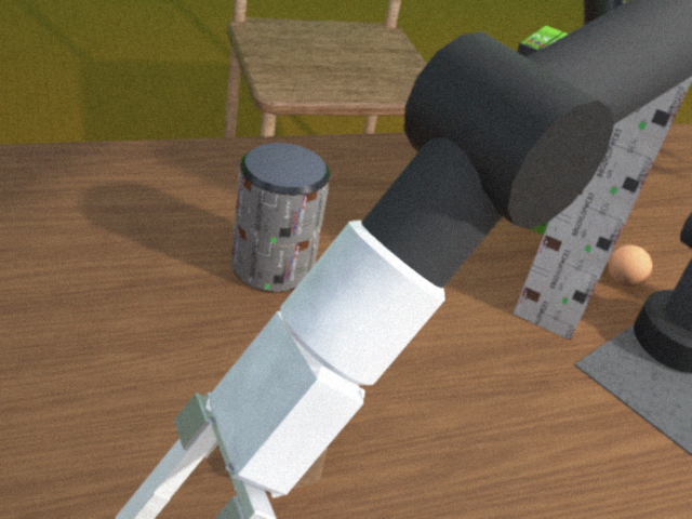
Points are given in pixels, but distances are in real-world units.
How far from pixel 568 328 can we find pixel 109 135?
1817 millimetres

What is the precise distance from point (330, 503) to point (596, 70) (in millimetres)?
336

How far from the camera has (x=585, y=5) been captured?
881mm

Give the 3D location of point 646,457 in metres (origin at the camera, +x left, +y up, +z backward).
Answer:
(-0.230, -0.152, -0.613)

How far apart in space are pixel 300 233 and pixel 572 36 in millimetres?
342

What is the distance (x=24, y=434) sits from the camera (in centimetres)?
54.0

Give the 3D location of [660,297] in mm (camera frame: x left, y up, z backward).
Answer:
(-280, -34, -714)

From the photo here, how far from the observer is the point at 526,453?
0.60 m

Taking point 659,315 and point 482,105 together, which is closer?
point 482,105

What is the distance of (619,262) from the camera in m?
0.76

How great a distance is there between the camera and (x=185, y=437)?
15.36 inches

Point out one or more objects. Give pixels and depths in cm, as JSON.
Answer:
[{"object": "ball", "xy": [629, 265], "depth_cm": 75.6}, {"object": "can", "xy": [278, 215], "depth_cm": 63.6}]

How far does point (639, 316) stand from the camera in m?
0.72

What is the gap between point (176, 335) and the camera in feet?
2.08

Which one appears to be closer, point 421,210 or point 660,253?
point 421,210

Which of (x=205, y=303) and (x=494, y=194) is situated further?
(x=205, y=303)

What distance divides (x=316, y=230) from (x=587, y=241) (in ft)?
0.73

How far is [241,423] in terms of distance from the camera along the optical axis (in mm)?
350
